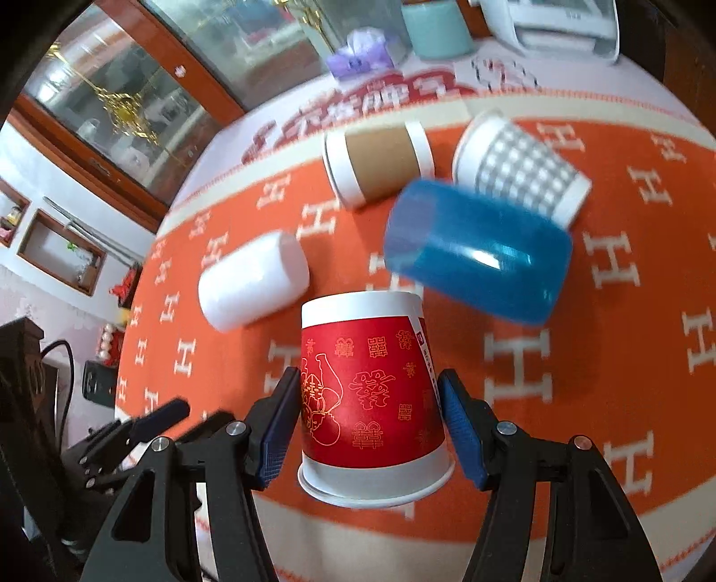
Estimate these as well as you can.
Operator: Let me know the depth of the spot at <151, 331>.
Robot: about 349 millimeters
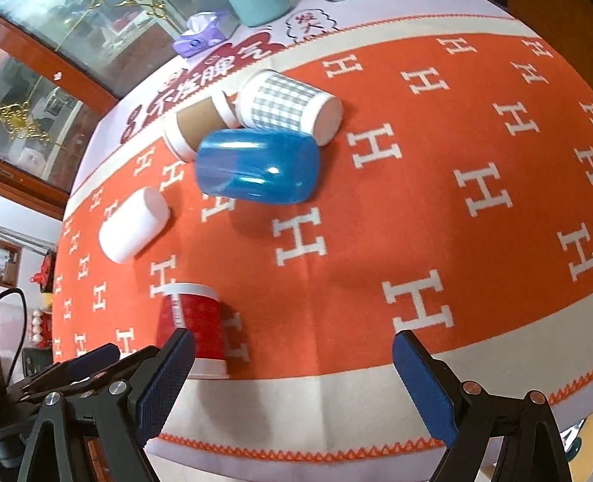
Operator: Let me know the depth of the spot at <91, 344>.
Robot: about 317 millimeters
